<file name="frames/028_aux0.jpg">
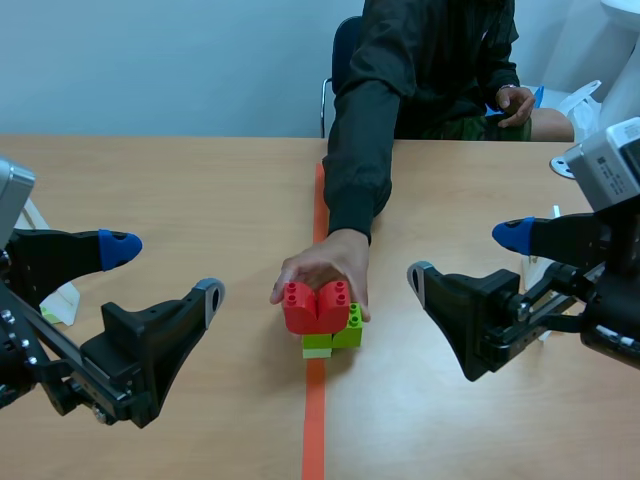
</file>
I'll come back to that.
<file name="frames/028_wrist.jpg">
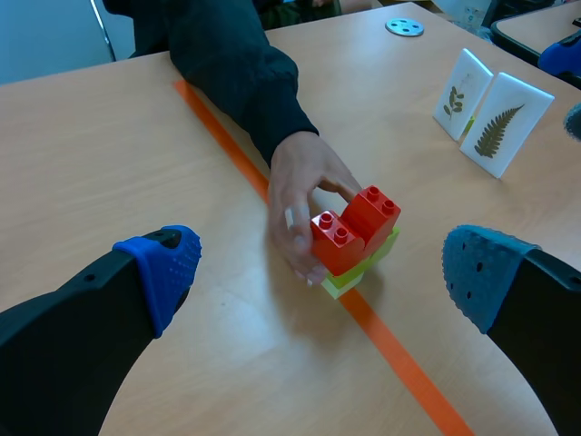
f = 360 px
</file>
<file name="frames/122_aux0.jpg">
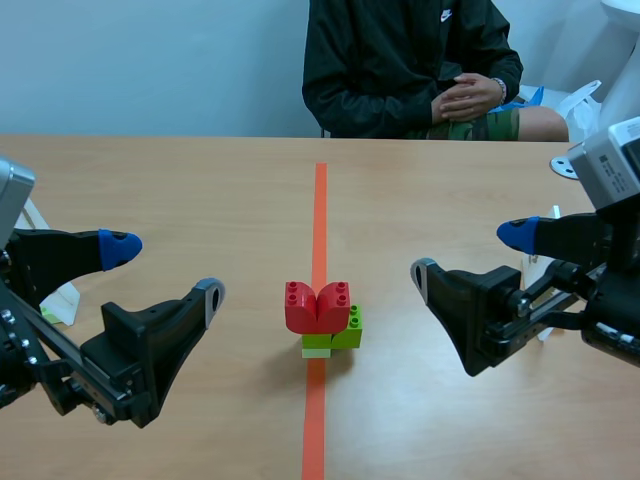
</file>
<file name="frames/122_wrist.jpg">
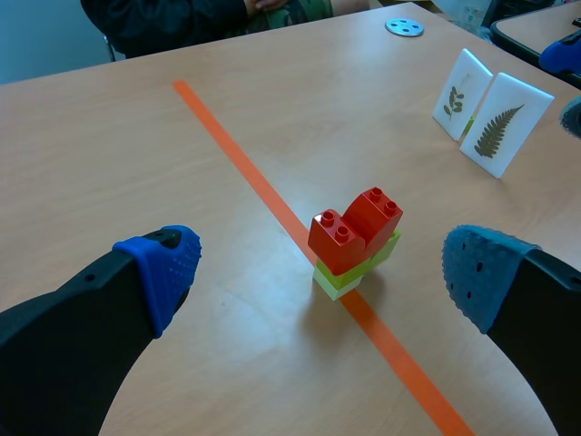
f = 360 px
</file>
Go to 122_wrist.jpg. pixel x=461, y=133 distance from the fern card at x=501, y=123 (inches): 2.3
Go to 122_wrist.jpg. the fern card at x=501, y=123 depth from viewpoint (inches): 16.1
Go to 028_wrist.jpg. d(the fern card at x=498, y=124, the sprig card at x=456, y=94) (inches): 3.3
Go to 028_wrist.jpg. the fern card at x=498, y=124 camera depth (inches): 16.4
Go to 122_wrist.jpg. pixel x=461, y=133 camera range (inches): 18.3
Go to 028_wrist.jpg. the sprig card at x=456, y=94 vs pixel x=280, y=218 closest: pixel x=280, y=218
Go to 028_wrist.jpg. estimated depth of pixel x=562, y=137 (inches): 19.7
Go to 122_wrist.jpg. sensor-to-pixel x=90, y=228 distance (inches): 13.5
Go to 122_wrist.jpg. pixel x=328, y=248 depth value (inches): 10.4
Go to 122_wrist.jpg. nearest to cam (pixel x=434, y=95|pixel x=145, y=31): pixel x=434, y=95
